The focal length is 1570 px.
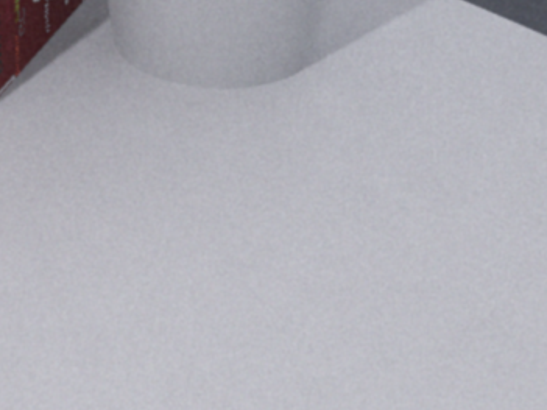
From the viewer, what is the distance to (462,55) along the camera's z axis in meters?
0.47

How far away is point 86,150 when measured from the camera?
41.5 cm

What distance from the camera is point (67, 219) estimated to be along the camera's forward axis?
387 mm

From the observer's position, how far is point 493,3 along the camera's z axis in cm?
135.4

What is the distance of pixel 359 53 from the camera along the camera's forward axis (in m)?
0.47

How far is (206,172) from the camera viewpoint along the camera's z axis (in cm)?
40.9
